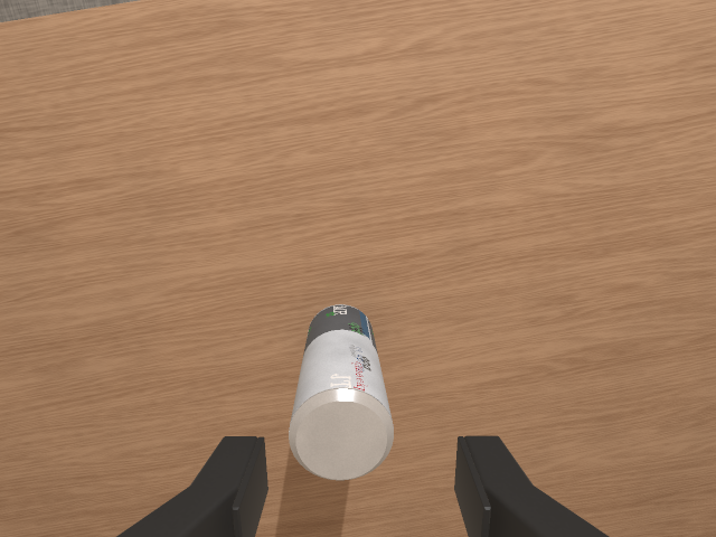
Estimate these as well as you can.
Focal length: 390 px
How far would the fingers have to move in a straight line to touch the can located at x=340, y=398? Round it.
3 inches.
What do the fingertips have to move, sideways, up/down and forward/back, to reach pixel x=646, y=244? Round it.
Right by 9 inches, up by 1 inch and forward by 9 inches.
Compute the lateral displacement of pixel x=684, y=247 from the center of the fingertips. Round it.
Right by 10 inches.
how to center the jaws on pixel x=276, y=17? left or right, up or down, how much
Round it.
Left by 2 inches and up by 7 inches.
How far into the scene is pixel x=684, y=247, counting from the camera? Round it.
13 inches.
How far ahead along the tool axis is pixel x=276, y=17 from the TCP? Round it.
8 inches.
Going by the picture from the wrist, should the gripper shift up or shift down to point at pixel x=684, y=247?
Up.
